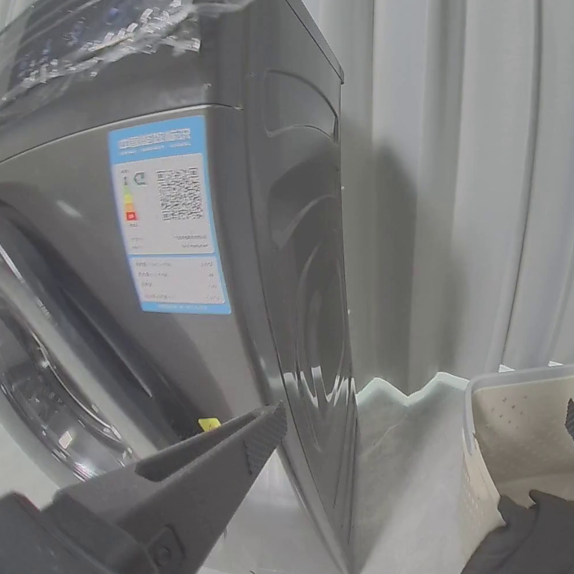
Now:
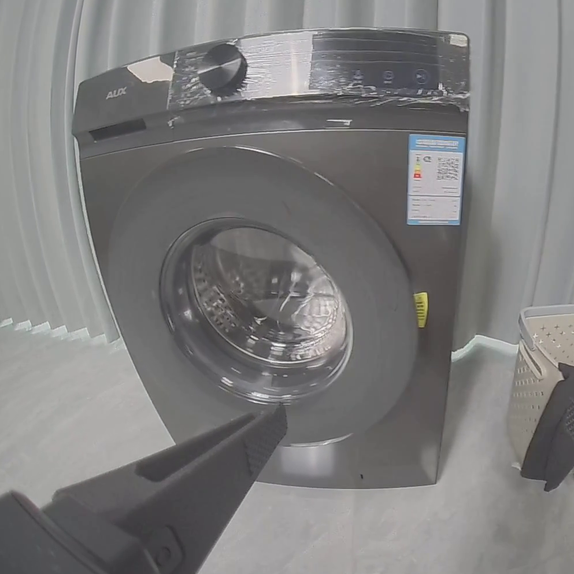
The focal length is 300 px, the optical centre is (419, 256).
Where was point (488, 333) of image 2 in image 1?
[454, 371]
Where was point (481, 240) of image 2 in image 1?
[436, 261]
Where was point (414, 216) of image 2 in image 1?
[148, 295]
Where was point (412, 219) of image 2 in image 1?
[147, 302]
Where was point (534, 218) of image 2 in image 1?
[508, 233]
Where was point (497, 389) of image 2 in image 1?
[454, 452]
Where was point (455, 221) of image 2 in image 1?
[218, 306]
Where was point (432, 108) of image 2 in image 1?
[133, 61]
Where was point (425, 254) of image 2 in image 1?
[184, 361]
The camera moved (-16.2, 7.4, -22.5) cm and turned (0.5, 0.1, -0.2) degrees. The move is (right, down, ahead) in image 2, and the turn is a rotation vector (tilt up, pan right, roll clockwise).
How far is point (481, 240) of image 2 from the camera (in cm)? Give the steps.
In image 1: (436, 261)
Lens distortion: small
With the camera's turn undone = (436, 261) rotated by (-0.5, -0.1, 0.2) degrees = (435, 264)
Shift in x = 435 - 481 = -46 px
Pixels from centre = 435 - 419 = 16 px
Depth = (focal length × move right - pixels from centre × move ahead) / shift = (300 × (-16.2) - 16 × (-22.5)) / (-46) = (-4860 - (-360)) / (-46) = -4500 / (-46) = 97.8 cm
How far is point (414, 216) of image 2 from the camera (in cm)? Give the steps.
In image 1: (148, 295)
Lens distortion: too large to triangulate
Depth by eye ≈ 36.9 cm
